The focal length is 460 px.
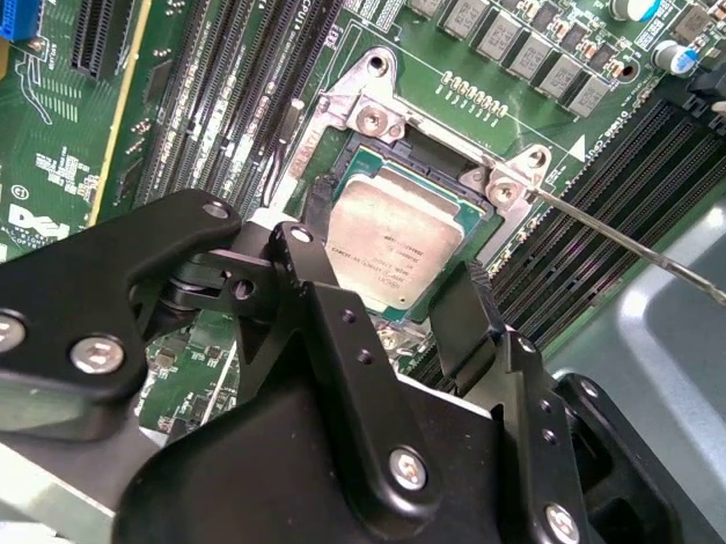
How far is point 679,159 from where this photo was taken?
138 mm

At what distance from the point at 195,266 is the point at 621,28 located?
12.4 centimetres

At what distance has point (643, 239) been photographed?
154 millimetres

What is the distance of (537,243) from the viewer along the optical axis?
6.06 inches

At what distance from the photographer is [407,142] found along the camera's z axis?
0.136m

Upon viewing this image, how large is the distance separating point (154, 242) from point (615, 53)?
0.126 metres

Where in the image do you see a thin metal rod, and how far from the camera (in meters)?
(638,248), 0.104 meters

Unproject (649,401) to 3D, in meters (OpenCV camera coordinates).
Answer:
(0.092, 0.042, 0.147)

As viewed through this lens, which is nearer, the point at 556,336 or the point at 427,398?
the point at 427,398

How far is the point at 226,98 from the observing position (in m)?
0.128

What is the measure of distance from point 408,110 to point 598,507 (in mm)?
108

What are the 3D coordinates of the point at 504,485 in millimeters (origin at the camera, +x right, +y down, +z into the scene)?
(24, 36, 77)

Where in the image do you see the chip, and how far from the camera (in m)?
[390, 243], 0.148 m

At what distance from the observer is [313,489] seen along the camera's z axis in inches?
2.43

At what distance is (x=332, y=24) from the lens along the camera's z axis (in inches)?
4.67

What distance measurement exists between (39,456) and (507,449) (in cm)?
7.3

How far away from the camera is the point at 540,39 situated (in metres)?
0.117

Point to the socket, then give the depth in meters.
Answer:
(374,110), 0.128 meters

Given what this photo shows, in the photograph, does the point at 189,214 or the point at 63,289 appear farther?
the point at 189,214

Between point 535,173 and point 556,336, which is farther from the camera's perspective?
point 556,336
